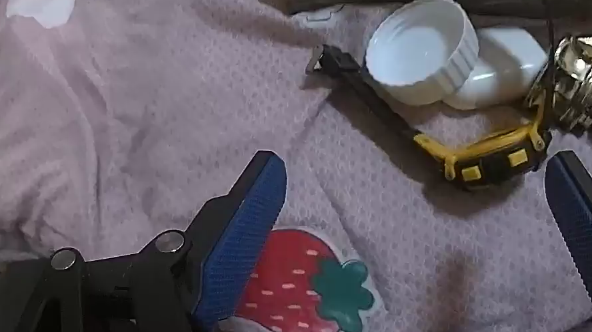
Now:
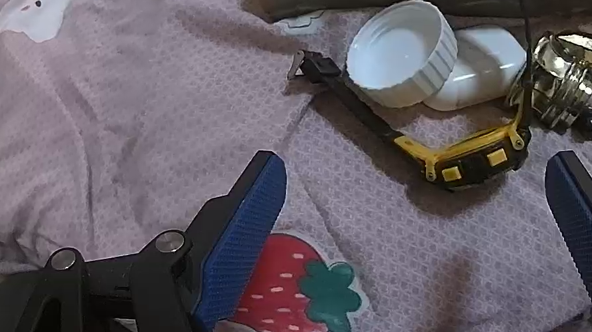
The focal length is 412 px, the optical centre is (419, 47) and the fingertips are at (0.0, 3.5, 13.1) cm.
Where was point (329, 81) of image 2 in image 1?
[347, 76]
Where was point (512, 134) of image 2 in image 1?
[532, 134]
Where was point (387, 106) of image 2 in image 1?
[405, 103]
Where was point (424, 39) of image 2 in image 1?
[445, 37]
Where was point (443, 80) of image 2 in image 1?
[463, 79]
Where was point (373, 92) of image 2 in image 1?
[393, 88]
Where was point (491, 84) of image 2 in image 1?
[510, 84]
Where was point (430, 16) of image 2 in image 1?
[452, 14]
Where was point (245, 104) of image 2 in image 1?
[261, 97]
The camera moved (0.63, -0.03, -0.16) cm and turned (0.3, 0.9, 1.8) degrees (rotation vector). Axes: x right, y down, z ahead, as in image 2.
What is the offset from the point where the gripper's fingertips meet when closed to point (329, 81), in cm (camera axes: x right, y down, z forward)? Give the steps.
Same point in image 1: (347, 76)
Lens distortion: too large to triangulate
Depth ≈ 18.1 cm
Right of the camera = (x − centre x) × depth / focal length = (329 − 419) × 18.1 / 412 = -4.0 cm
Down from the camera = (y − centre y) × depth / focal length = (81 − 47) × 18.1 / 412 = 1.5 cm
From the fingertips = (right, down, depth) − fingertips = (-4.0, 1.5, 18.1) − (0.0, 3.5, 13.1) = (-4.0, -2.0, 5.0) cm
Between the fingers? no
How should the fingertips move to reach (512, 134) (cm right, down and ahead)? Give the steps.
Same point in image 1: (532, 134)
Lens distortion: too large to triangulate
Depth ≈ 15.2 cm
Right of the camera = (x − centre x) × depth / focal length = (512 − 419) × 15.2 / 412 = 3.4 cm
Down from the camera = (y − centre y) × depth / focal length = (134 − 47) × 15.2 / 412 = 3.2 cm
From the fingertips = (right, down, depth) − fingertips = (3.4, 3.2, 15.2) − (0.0, 3.5, 13.1) = (3.4, -0.3, 2.1) cm
Between the fingers? no
